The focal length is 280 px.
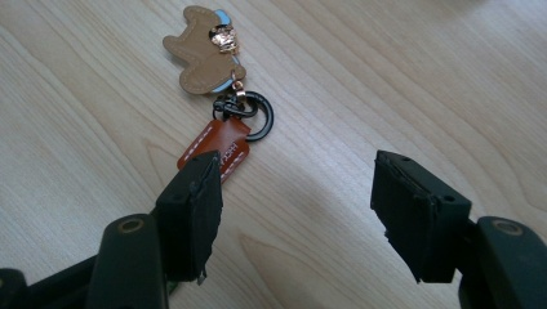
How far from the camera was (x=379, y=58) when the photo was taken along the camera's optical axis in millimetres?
165

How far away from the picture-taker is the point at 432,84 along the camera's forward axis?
6.41 inches

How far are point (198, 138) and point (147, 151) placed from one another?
30mm

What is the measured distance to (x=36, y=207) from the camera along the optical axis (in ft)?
0.482

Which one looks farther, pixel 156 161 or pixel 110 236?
pixel 156 161

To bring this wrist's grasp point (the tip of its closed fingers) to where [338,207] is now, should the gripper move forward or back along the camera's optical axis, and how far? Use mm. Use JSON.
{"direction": "forward", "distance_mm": 38}

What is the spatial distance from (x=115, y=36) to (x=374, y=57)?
15.3 centimetres

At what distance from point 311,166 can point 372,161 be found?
0.111 feet

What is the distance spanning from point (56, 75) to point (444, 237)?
7.88 inches

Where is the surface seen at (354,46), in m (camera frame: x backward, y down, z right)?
(-0.166, -0.064, 0.048)

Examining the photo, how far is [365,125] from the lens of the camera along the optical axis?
0.158m

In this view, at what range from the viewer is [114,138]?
0.154 m

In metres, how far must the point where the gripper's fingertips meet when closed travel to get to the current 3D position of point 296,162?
0.042

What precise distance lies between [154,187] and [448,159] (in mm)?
163

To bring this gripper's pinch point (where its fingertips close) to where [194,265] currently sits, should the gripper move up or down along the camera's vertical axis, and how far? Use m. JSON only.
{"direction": "down", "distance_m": 0.021}

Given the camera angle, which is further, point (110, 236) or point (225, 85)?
point (225, 85)

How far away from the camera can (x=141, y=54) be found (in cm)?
16.2

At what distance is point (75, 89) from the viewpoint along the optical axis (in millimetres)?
158

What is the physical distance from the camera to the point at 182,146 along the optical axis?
6.06 inches

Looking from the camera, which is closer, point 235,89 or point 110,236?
point 110,236

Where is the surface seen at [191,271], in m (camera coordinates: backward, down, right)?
(-0.069, 0.029, -0.020)

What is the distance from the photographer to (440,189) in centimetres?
7.1

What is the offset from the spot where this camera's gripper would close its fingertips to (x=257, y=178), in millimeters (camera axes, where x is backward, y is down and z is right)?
(-40, 7, -17)

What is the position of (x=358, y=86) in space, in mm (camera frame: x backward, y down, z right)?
(-161, -39, 49)

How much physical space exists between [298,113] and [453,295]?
0.126 meters
